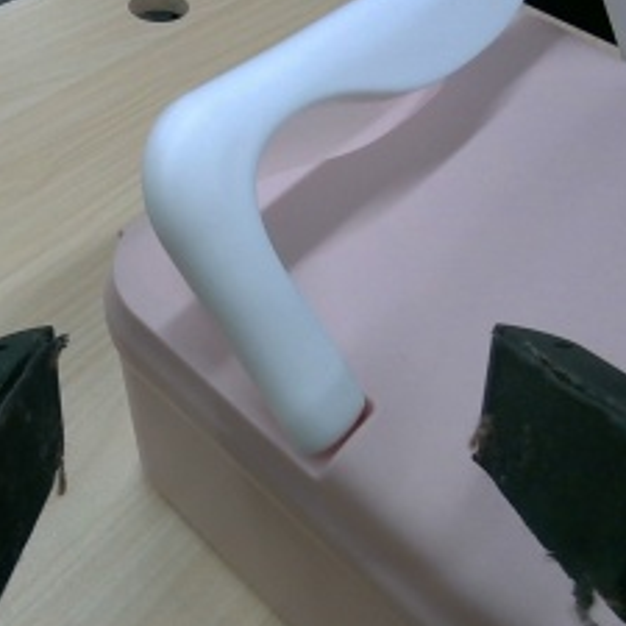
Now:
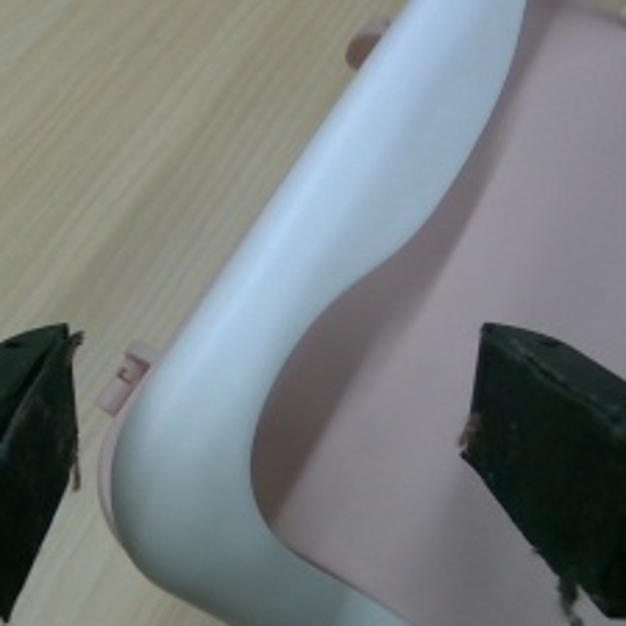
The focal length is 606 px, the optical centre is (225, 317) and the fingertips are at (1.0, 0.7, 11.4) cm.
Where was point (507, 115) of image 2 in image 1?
[495, 101]
